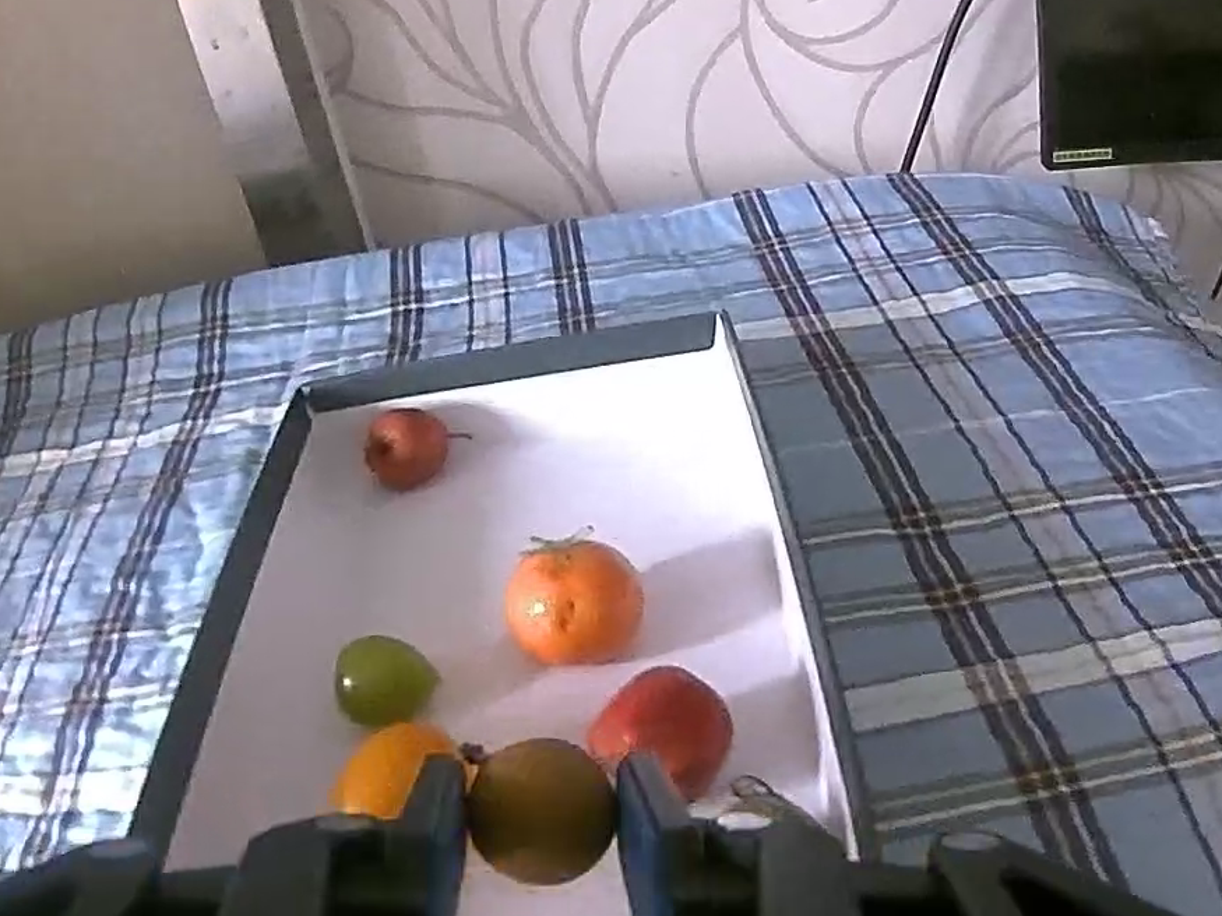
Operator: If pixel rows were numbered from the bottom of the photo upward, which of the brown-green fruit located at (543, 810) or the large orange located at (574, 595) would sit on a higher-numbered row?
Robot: The large orange.
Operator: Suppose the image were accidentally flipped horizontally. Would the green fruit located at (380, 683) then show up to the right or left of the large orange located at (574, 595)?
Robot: Right.
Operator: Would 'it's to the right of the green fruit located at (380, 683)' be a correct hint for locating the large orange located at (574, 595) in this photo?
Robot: Yes.
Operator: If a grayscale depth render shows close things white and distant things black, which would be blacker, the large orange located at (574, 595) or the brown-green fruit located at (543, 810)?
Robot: The large orange.
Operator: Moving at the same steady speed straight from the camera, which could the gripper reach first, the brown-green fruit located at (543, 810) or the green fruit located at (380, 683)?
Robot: The brown-green fruit.
